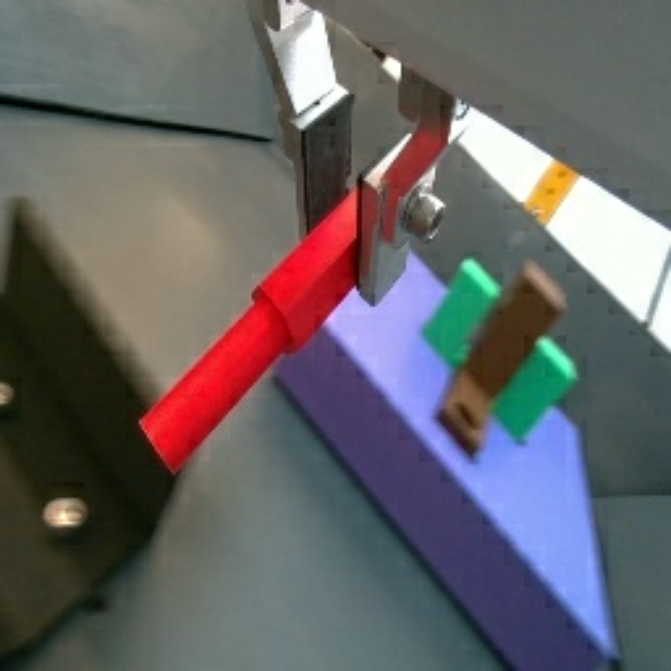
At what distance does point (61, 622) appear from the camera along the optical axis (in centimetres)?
14.4

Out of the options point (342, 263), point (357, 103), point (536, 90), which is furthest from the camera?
point (357, 103)

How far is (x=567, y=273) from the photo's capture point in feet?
1.558

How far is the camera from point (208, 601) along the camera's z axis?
0.178 meters

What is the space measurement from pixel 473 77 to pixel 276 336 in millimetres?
78

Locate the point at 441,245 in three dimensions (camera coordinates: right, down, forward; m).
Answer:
(0.145, -0.086, 0.523)

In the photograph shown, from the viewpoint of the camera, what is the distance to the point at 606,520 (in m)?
0.434

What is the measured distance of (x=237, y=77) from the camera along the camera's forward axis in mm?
516

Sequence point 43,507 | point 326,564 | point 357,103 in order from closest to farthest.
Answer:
point 43,507 < point 326,564 < point 357,103

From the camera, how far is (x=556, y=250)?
1.568ft

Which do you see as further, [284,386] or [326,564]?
[284,386]

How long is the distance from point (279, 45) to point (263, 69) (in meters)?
0.506

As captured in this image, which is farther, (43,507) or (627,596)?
(627,596)

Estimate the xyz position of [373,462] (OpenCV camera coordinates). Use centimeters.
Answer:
(2.9, 6.2, 26.4)

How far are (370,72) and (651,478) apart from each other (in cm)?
49.5

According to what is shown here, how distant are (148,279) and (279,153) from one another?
1.133 ft

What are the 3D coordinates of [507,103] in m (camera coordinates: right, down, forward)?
(0.028, -0.028, 0.065)

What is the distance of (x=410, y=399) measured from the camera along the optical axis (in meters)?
0.262

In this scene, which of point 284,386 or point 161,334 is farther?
point 284,386

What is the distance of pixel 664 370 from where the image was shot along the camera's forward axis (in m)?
0.445

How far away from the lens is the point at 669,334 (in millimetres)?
487

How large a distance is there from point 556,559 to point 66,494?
265mm

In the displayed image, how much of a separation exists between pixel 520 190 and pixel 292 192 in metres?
0.316
